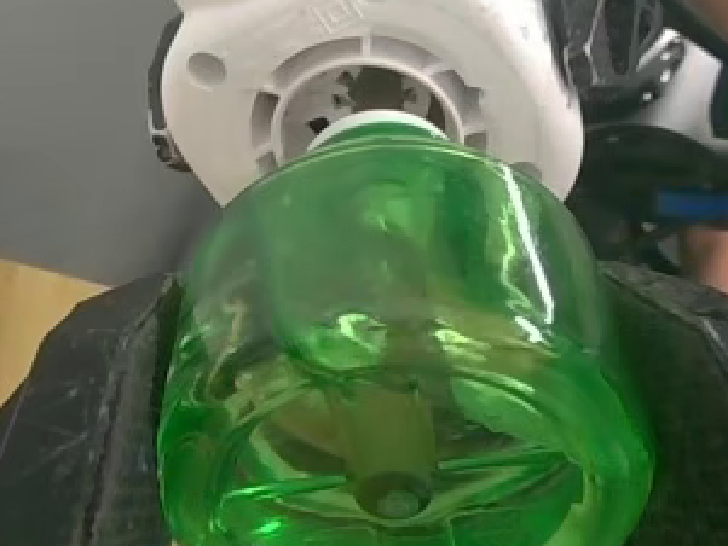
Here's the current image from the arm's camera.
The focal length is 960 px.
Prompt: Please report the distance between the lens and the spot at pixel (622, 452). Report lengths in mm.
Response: 81 mm

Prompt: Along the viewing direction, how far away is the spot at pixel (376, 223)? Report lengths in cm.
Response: 8.6 cm

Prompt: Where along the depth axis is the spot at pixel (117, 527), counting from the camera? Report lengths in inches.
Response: 2.6 in

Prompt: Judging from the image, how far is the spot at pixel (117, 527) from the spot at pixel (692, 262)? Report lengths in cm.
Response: 52.5 cm

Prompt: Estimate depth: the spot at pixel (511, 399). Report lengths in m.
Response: 0.077 m

